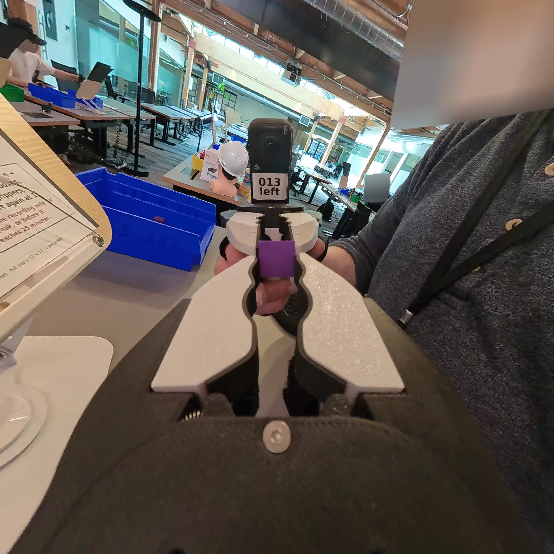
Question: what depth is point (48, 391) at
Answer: 26.0cm

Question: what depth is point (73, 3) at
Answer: 469.0cm

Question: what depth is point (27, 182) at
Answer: 20.3cm

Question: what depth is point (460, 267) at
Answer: 22.3cm

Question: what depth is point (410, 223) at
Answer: 30.9cm

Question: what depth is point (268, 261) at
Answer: 13.0cm

